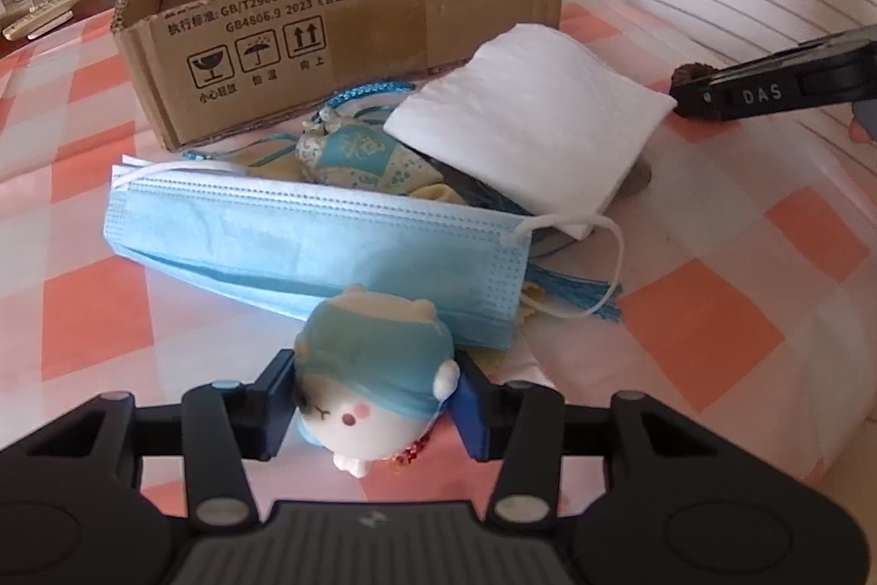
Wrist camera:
the plush toy at (376,369) how wide
[centimeters] Tell me briefly. About 4 centimetres, judging by the image.
Calculate the distance from the cardboard box at (262,11) to the plush toy at (376,369). [centimeters] Tell me briefly. My estimate is 18 centimetres.
